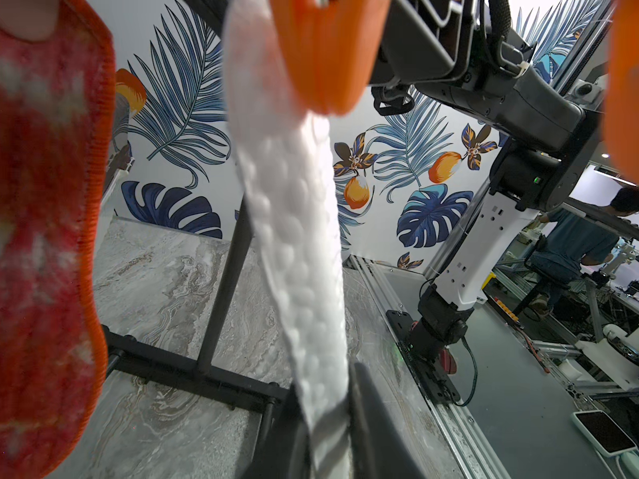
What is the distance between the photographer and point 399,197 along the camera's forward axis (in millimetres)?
724

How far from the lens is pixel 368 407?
0.071m

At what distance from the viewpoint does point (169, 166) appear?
22.44 inches

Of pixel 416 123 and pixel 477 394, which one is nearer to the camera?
pixel 477 394

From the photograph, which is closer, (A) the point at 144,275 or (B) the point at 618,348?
(A) the point at 144,275

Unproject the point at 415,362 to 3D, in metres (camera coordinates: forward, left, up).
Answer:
(0.534, -0.193, -0.228)

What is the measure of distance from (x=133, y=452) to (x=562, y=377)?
0.999 m

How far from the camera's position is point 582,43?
1.950 ft

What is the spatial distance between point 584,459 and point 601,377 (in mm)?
440

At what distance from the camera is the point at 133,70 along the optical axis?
1.563 ft

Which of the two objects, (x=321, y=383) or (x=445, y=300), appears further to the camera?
(x=445, y=300)

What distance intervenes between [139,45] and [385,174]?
54.7cm

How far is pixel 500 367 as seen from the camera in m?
0.661

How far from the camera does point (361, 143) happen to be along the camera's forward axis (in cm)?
62.4

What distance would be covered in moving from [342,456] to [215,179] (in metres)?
0.605

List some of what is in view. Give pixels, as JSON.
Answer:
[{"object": "red-orange mesh insole", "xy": [18, 249]}]

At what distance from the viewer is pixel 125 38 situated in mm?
452

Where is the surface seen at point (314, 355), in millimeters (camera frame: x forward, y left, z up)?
(68, 1, -27)
